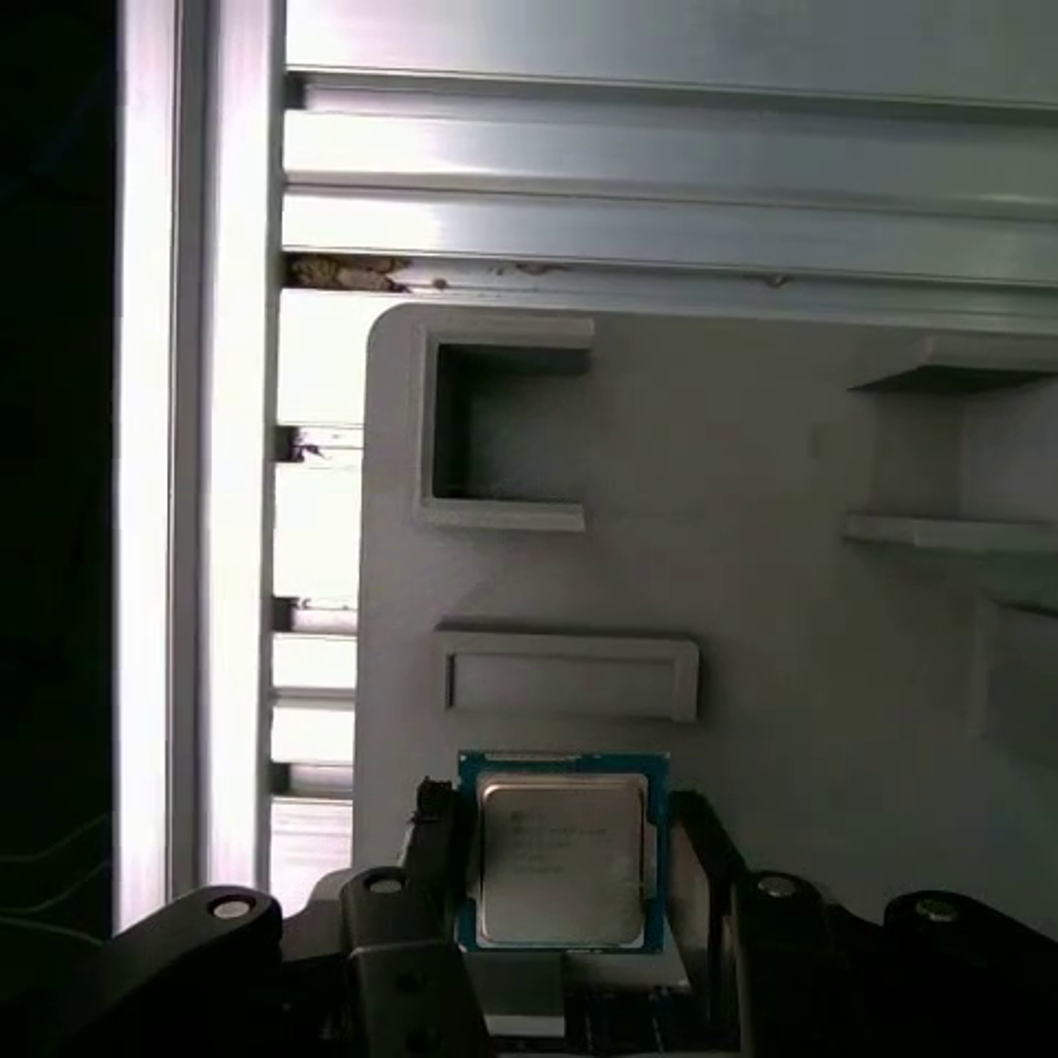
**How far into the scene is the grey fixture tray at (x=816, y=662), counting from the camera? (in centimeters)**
That's 19.9 centimeters.

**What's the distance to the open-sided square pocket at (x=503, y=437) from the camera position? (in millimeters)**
Close to 196 millimeters.

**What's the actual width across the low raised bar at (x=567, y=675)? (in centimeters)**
roughly 1.8 centimeters

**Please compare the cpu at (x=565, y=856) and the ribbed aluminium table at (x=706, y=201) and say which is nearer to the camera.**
The cpu is closer to the camera.

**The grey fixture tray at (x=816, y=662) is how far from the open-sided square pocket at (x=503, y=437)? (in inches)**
Around 3.5 inches.

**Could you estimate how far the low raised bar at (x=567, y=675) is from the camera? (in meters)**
Depth: 0.190 meters.

